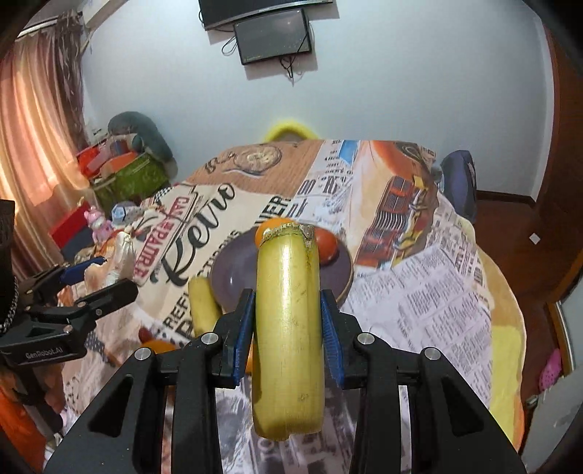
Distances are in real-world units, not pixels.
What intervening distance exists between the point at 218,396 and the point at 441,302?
11.08 inches

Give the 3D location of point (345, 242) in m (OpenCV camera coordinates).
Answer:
(0.093, 0.001, 0.334)

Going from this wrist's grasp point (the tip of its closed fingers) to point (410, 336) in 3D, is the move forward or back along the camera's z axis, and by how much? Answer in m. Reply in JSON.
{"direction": "forward", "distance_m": 0.079}

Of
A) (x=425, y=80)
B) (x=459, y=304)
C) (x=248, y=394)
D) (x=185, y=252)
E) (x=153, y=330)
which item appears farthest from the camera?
(x=425, y=80)

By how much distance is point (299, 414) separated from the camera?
7.4 centimetres

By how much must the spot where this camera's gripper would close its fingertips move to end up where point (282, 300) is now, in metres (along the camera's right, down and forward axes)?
(-0.002, -0.010, -0.030)

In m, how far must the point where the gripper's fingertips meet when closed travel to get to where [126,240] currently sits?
0.120

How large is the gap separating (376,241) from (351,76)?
1.133m

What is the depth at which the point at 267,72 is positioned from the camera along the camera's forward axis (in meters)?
1.018

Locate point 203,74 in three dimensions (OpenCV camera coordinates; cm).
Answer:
(-50.3, -103.9, 104.7)

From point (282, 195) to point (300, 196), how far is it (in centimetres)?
4.0

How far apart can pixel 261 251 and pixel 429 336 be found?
21.9 cm

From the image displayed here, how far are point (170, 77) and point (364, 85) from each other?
1228 millimetres

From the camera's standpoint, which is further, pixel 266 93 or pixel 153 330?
pixel 266 93

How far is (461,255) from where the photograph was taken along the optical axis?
0.264m

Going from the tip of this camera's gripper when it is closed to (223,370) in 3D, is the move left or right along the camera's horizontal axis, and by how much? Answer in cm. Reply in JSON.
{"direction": "left", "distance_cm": 2.1}

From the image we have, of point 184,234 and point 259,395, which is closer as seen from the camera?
point 259,395

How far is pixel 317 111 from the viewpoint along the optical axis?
114.0cm

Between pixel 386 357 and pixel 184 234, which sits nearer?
pixel 386 357

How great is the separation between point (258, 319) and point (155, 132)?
166.7 centimetres

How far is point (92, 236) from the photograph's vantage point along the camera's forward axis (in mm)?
762

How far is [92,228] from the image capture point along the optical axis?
0.738 meters

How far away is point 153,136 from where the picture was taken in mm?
1260

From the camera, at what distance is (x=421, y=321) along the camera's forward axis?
0.217 m

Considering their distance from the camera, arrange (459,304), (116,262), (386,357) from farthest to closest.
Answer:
(459,304) → (116,262) → (386,357)

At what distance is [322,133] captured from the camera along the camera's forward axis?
1.227 metres

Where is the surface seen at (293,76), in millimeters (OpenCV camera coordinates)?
(52, -928, 1019)
